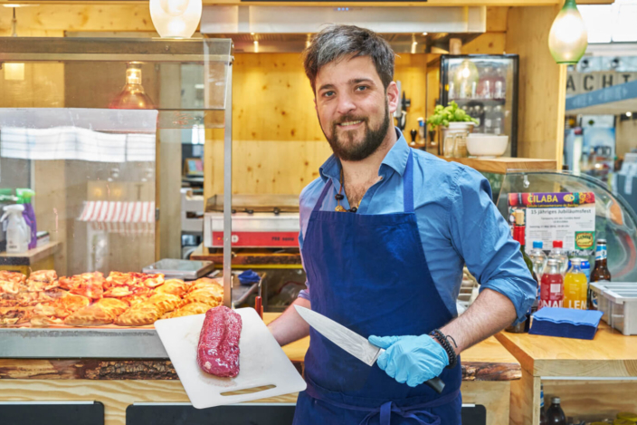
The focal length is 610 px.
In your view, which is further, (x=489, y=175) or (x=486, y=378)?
(x=489, y=175)

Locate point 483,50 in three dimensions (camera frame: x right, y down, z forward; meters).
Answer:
(1.45, -1.42, 5.31)

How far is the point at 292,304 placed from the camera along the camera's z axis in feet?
6.08

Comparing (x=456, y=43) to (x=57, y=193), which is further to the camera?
(x=456, y=43)

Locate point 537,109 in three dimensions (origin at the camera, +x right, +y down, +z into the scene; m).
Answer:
(1.69, -0.79, 4.66)

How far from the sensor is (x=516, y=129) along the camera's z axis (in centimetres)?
486

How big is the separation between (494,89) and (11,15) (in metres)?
4.08

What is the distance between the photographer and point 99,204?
82.6 inches

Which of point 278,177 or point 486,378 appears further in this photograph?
point 278,177

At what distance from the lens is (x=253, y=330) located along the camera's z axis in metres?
1.84

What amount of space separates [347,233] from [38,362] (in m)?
1.04

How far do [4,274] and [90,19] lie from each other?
3.72 metres

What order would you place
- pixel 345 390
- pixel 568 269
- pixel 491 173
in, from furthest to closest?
1. pixel 491 173
2. pixel 568 269
3. pixel 345 390

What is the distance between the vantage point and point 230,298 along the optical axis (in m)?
1.94

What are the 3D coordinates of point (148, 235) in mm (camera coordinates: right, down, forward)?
(-596, 79, 2135)

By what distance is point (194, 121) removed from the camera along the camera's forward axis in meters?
2.07

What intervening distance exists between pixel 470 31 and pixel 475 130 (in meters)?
1.05

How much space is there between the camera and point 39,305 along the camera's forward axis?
74.7 inches

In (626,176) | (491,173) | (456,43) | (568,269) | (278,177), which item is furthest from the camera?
(626,176)

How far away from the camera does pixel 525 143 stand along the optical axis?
4954 mm

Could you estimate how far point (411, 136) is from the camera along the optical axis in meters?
5.02

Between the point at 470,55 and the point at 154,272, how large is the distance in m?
3.30

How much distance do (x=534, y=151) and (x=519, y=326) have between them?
2.81 m
